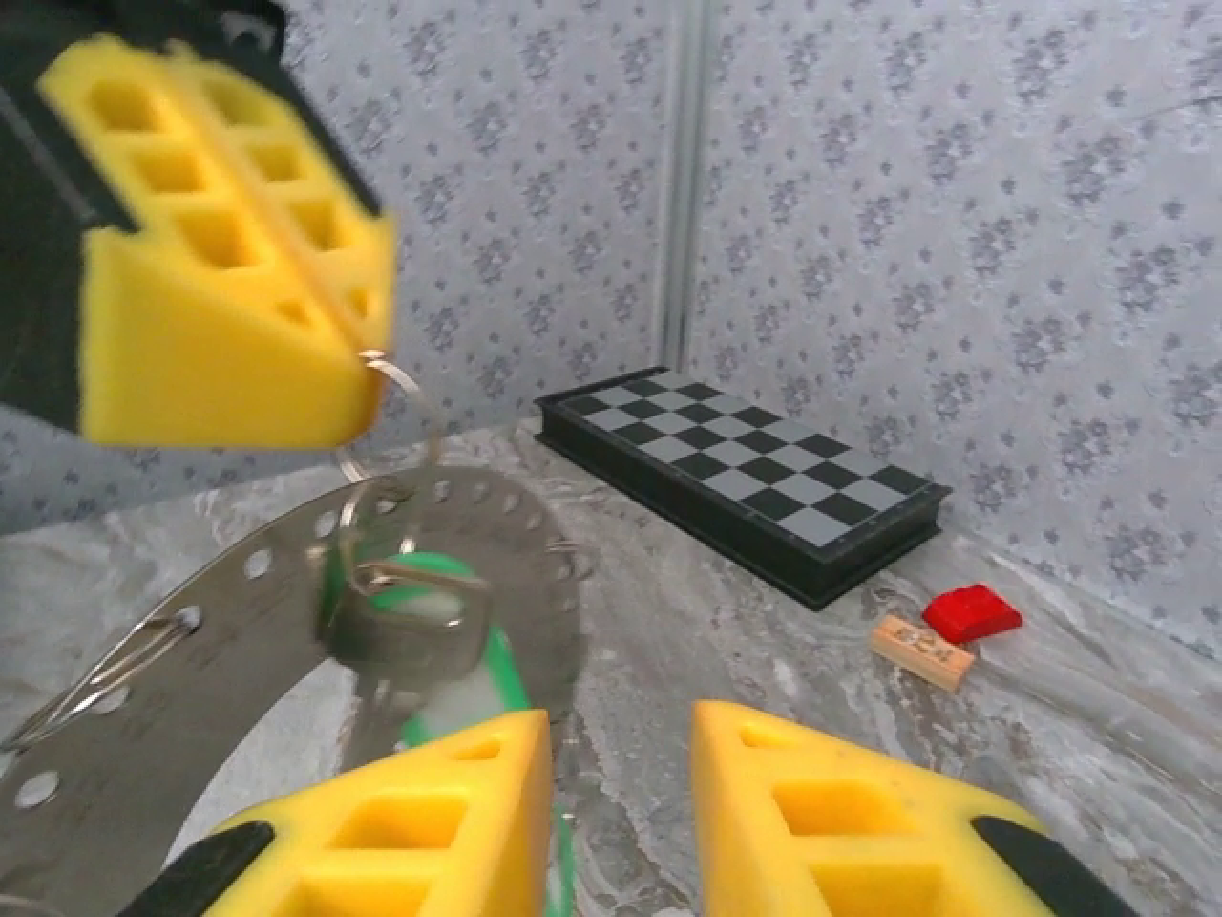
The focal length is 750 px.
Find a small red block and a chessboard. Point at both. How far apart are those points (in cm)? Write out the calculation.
Small red block: at (969, 612), depth ≈ 51.2 cm
Chessboard: at (799, 507), depth ≈ 58.7 cm
Offset in the image plane ≈ 12.0 cm
Depth offset = 58.7 - 51.2 = 7.5 cm
Straight-line distance = √(offset in the image plane² + depth offset²) = √(12.0² + 7.5²) = 14.2 cm
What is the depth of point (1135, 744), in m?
0.435
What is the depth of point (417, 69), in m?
0.668
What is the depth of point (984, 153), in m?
0.589
